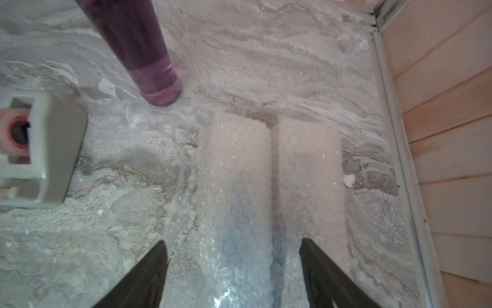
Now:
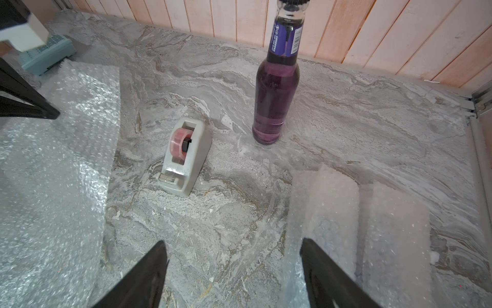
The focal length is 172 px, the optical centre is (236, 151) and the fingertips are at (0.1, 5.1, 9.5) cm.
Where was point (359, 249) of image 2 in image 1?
[273, 201]
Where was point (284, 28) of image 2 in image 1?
out of view
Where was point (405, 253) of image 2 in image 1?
[317, 190]
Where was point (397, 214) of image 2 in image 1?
[306, 149]
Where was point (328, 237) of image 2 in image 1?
[234, 201]
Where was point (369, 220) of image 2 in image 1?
[279, 165]
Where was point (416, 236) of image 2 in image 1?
[328, 166]
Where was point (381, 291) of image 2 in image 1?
[297, 241]
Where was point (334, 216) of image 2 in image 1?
[236, 173]
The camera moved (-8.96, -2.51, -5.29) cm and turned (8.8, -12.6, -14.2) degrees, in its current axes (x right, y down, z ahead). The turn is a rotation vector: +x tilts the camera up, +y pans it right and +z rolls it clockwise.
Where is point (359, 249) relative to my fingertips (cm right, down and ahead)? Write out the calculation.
In image 1: (273, 201)
Lens distortion: small
Without the rotation = (273, 201) rotated by (-8.8, 12.6, 14.2) degrees = (300, 250)
Disparity in x = 300 − 359 = -59 px
Pixels from centre = 300 − 236 = 64 px
Depth = (focal length × move right − pixels from centre × move ahead) ÷ disparity = (172 × (-8.96) − 64 × (-5.29)) ÷ (-59) = (-1541.12 − (-338.56)) ÷ (-59) = -1202.56 ÷ (-59) = 20.4 cm
Right of the camera ≈ 14.7 cm
Down from the camera ≈ 10.9 cm
From the fingertips = (right, down, depth) − fingertips = (14.7, 10.9, 20.4) − (0.1, 5.1, 9.5) = (14.6, 5.8, 10.9) cm
Between the fingers? no
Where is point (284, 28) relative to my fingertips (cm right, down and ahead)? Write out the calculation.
In image 1: out of view, so can't triangulate
Depth by eye ≈ 15.4 cm
Right of the camera ≈ 4.3 cm
Down from the camera ≈ -10.3 cm
From the fingertips = (right, down, depth) − fingertips = (4.3, -10.3, 15.4) − (0.1, 5.1, 9.5) = (4.2, -15.4, 5.9) cm
Between the fingers? no
